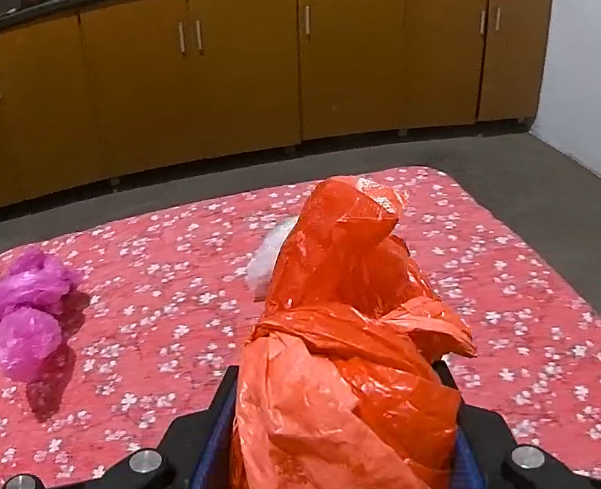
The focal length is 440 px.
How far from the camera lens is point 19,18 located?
113.0 centimetres

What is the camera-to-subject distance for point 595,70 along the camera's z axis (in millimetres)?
1416

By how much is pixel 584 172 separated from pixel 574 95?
13.75 inches

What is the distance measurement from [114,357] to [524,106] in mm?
2060

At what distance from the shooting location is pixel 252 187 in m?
1.544

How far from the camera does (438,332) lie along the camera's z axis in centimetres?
10.4

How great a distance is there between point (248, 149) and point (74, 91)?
700mm

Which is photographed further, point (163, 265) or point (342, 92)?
point (342, 92)

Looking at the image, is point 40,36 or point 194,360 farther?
point 40,36

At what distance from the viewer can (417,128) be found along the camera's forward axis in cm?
190.3

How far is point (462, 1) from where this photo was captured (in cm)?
147.4

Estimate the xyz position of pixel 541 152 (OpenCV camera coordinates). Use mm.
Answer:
(1063, -422, 1728)

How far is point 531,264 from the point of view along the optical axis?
34.7 cm

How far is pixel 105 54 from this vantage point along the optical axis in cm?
130.6

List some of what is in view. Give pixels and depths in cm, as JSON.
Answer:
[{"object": "grey concrete floor", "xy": [592, 184], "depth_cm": 149.0}, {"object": "pink bag", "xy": [32, 314], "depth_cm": 26.6}, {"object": "crumpled orange bag", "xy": [348, 414], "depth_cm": 8.2}]

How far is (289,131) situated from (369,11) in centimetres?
54.9

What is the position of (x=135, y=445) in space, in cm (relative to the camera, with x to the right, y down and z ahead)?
(-10.1, 11.8, 23.2)
